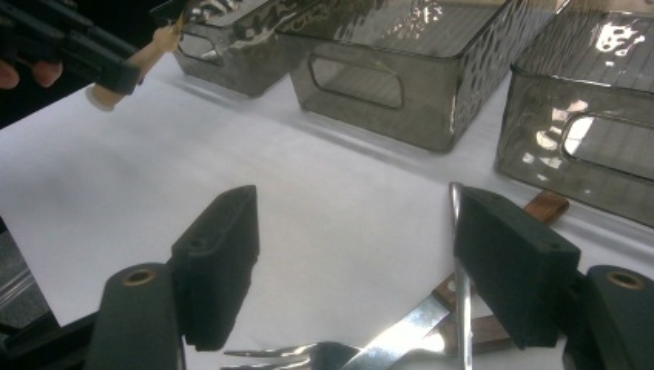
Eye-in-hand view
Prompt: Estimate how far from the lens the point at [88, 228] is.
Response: 26.7 cm

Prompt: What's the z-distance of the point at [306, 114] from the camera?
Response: 31.5 cm

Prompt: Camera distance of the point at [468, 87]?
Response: 22.2 cm

